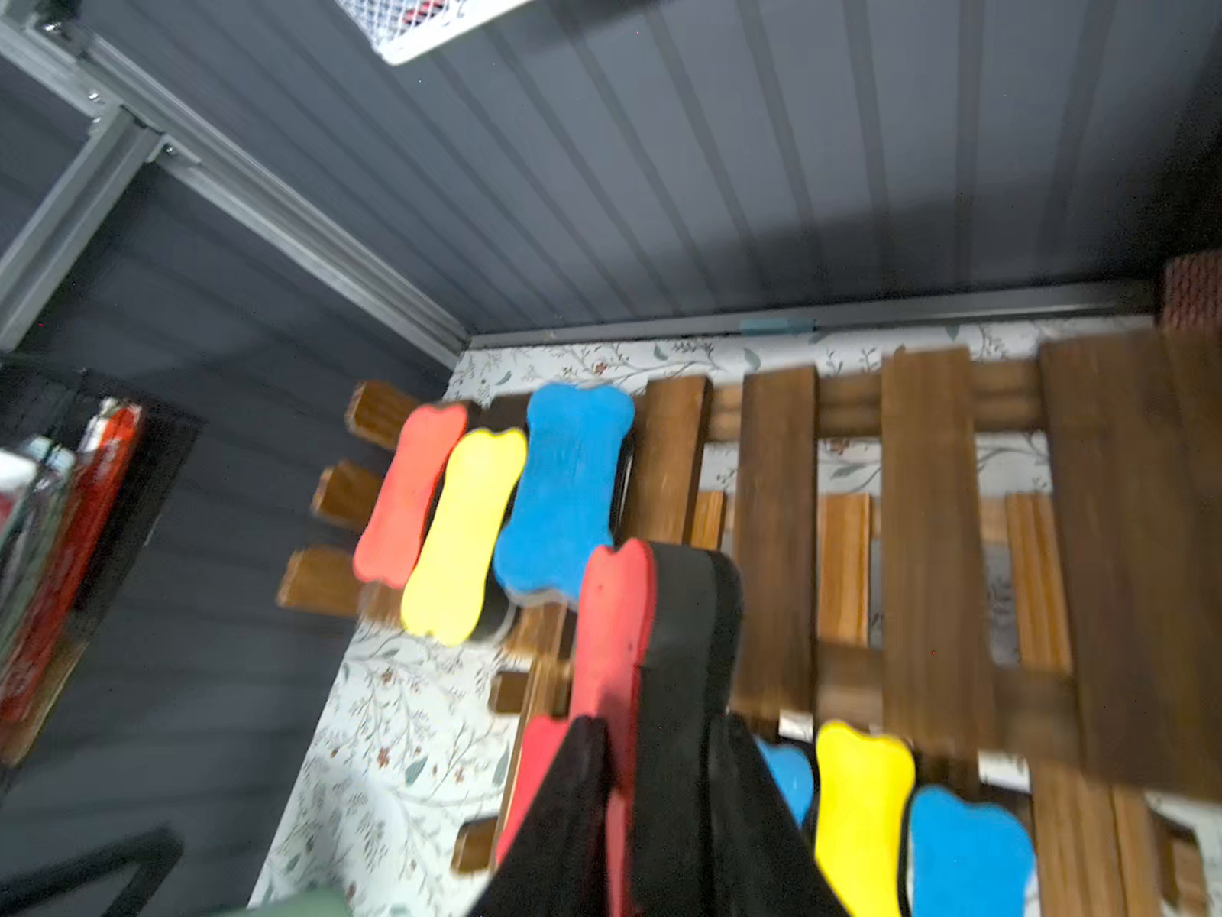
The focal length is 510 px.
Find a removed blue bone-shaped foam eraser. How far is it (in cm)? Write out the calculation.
Pixel: (581, 422)
Endpoints: (543, 594), (587, 388)
Size in pixels = sqrt((587 - 543)^2 + (594 - 388)^2) = 211 px
Physical size: about 6.9 cm
Distance from the camera = focal length * physical size / size in pixels = 510 * 6.9 / 211 = 16.7 cm
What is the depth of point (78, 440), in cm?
37.0
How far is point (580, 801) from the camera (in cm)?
7.1
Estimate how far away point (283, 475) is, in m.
0.599
